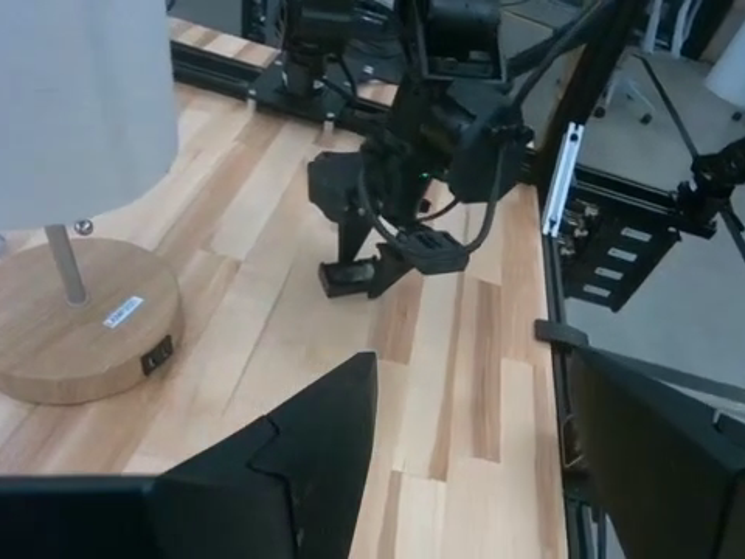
Prompt: Am I supposed to move up or down in my camera frame to point at the lamp shade?
Response: Up

Prompt: By how much should the gripper move forward to bring its tips level with the lamp shade?
Response: 13.4 cm

Prompt: Operator question: is the lamp shade on the right of the gripper?
Response: No

